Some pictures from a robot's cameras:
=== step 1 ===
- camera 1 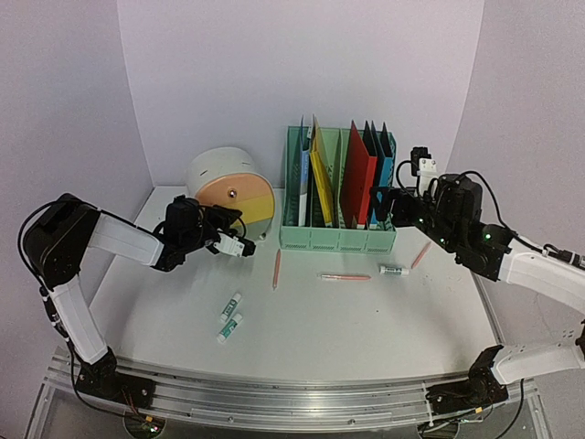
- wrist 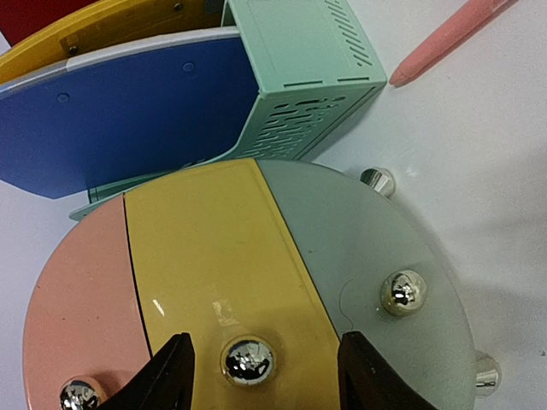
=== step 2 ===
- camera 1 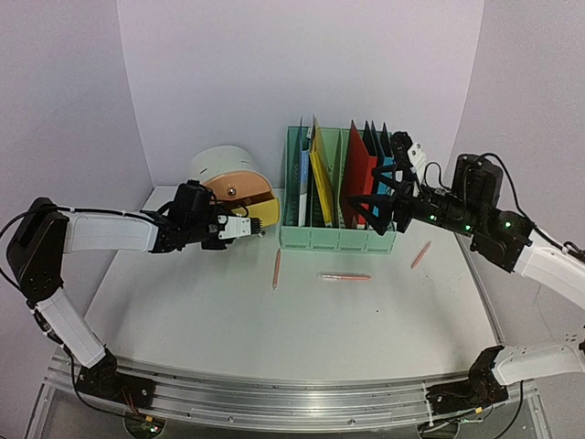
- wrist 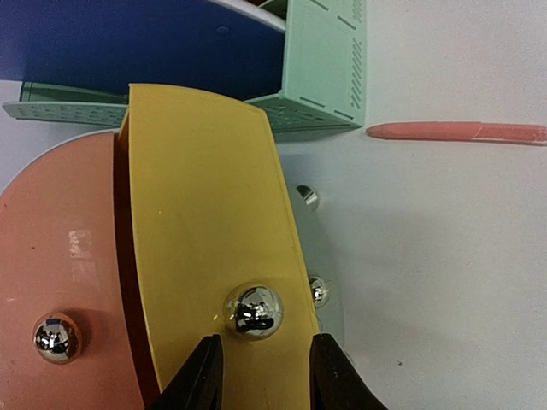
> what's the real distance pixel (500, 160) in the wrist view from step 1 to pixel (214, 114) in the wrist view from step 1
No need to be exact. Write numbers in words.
Twenty-three centimetres
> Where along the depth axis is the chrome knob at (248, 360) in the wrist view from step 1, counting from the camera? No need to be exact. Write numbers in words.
Ten centimetres
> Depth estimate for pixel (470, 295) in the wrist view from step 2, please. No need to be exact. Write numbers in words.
Fifteen centimetres
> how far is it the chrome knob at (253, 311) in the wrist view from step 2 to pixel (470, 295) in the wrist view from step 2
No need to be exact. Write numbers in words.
Fifteen centimetres
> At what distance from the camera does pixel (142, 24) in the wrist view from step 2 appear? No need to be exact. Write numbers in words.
Sixteen centimetres
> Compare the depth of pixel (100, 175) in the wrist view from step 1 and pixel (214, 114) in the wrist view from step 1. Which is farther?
Pixel (100, 175) in the wrist view from step 1
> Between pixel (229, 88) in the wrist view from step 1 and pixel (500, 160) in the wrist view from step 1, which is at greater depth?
Pixel (229, 88) in the wrist view from step 1
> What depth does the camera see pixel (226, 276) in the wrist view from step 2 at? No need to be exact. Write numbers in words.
Twelve centimetres
